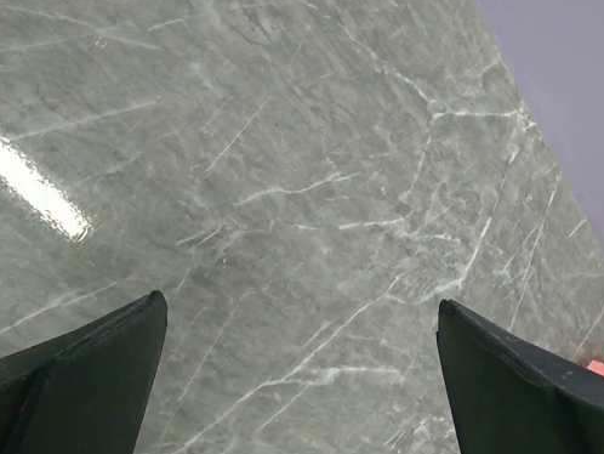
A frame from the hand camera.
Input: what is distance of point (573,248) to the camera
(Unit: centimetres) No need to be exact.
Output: 66 centimetres
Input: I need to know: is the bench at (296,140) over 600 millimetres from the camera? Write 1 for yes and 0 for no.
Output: 0
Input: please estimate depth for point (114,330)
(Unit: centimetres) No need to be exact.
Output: 11 centimetres
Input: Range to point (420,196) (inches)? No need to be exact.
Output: 19 inches
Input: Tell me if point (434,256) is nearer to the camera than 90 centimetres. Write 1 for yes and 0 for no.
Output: 1
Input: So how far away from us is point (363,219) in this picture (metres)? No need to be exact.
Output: 0.45 metres
